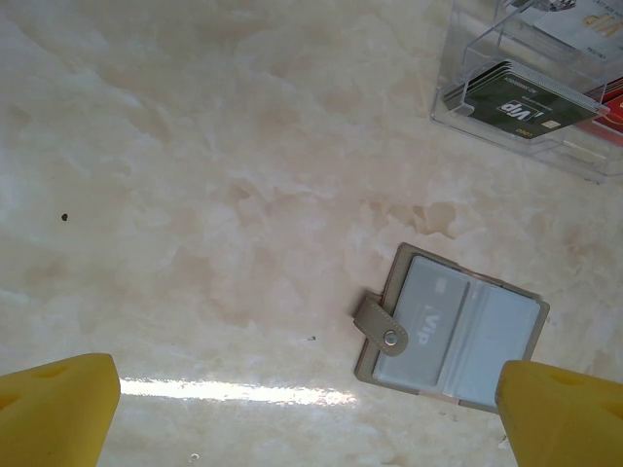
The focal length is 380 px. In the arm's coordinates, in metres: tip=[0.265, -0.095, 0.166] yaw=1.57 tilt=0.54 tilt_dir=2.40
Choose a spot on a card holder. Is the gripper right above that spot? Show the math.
Card holder: at (452, 330)
Going straight down, the gripper lands at: (214, 276)
Error right in the picture ≈ 0.176 m
Error up in the picture ≈ -0.051 m
Picture right, in the arm's axes = (cos(yaw), sin(yaw)) = (cos(1.57), sin(1.57)) = (0.001, 1.000)
Picture up, in the arm's axes = (-sin(yaw), cos(yaw)) = (-1.000, 0.001)
Move = error right · picture right + error up · picture up = 0.176 · (0.001, 1.000) + (-0.051) · (-1.000, 0.001) = (0.051, 0.176) m
Target = tip + move = (0.265, -0.095) + (0.051, 0.176) = (0.316, 0.081) m
Length of the move = √(0.051² + 0.176²) = 0.183 m
Lined up (within 0.02 m)? 0.183 ≥ 0.02, so no
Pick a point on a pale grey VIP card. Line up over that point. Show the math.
Pale grey VIP card: at (428, 316)
Going straight down, the gripper lands at: (214, 276)
Error right in the picture ≈ 0.155 m
Error up in the picture ≈ -0.038 m
Picture right, in the arm's axes = (cos(yaw), sin(yaw)) = (cos(1.57), sin(1.57)) = (0.001, 1.000)
Picture up, in the arm's axes = (-sin(yaw), cos(yaw)) = (-1.000, 0.001)
Move = error right · picture right + error up · picture up = 0.155 · (0.001, 1.000) + (-0.038) · (-1.000, 0.001) = (0.038, 0.155) m
Target = tip + move = (0.265, -0.095) + (0.038, 0.155) = (0.303, 0.060) m
Length of the move = √(0.038² + 0.155²) = 0.160 m
Lined up already (within 0.02 m)? 0.160 ≥ 0.02, so no
